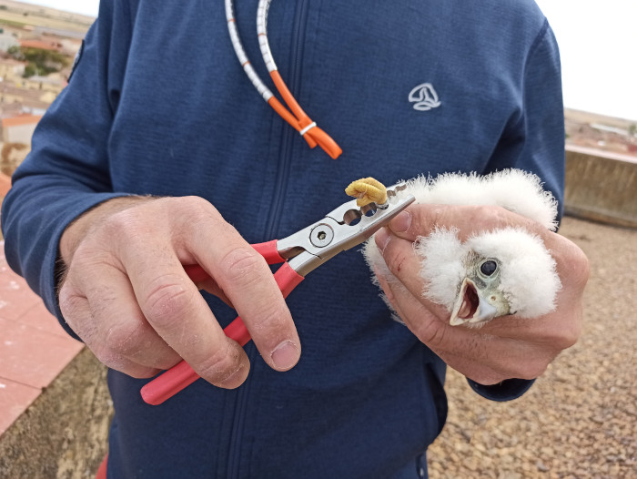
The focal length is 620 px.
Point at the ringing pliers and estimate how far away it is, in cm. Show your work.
Position in the image: (291, 270)
Edges: (141, 392), (403, 185)
Size in the image = sqrt((403 - 141)^2 + (392 - 185)^2) = 334 px
Real size ≈ 16.0 cm
Depth = focal length * real size / size in the image = 620 * 16.0 / 334 = 29.7 cm
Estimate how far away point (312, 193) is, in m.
0.38
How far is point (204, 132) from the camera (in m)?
0.39
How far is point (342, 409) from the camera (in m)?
0.41
